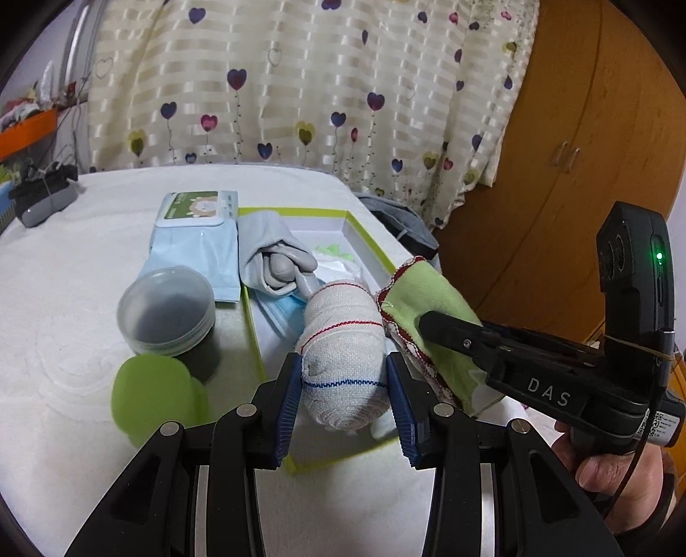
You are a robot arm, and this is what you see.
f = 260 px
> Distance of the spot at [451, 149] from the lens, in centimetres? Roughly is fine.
80 cm
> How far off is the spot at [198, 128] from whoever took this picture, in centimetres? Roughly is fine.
51 cm
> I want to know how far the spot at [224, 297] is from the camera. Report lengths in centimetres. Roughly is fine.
19 cm
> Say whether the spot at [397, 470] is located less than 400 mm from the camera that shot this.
Yes
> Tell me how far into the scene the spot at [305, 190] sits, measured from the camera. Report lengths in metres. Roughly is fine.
0.46 m
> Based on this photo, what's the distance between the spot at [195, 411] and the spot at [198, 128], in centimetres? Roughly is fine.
70 cm
